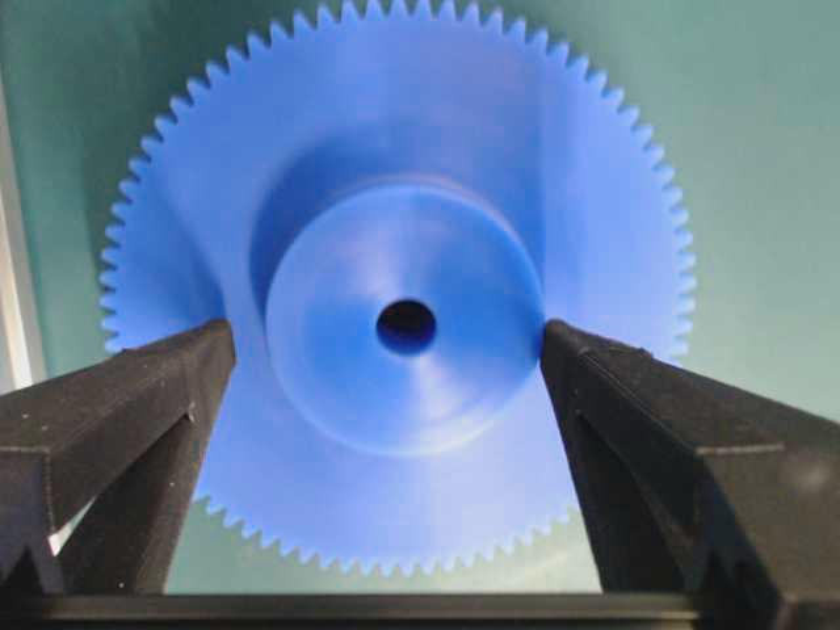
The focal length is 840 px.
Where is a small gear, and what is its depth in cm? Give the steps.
Pixel: (394, 303)
Edge pixels: (225, 508), (556, 45)
Span in the image = √((556 - 225)² + (508 - 45)²) = 569 px
True span ≈ 12.3 cm
Depth = focal length × true span / span in the image = 840 × 12.3 / 569 = 18.2 cm
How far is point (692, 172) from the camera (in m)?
0.177
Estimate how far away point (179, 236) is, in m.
0.170
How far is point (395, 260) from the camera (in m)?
0.166
